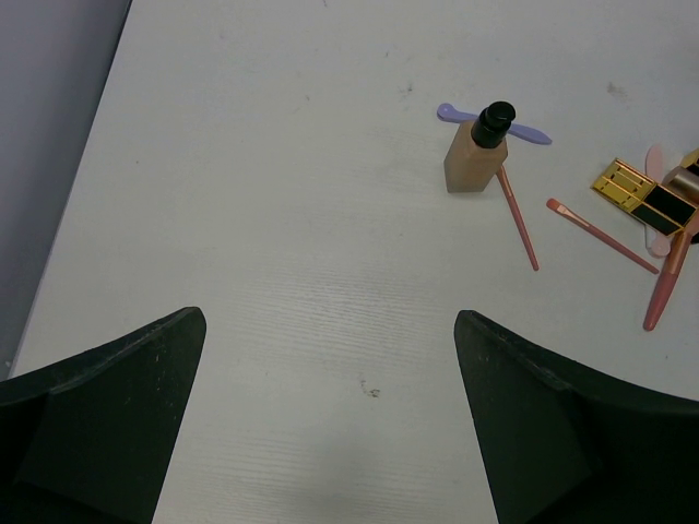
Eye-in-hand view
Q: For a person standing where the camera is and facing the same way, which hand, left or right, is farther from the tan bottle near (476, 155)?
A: left
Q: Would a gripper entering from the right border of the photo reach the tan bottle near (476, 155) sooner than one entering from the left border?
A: yes
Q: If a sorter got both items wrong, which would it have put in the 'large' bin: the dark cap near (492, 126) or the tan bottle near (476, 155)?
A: the dark cap
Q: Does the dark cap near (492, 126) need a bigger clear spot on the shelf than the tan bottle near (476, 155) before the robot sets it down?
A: no
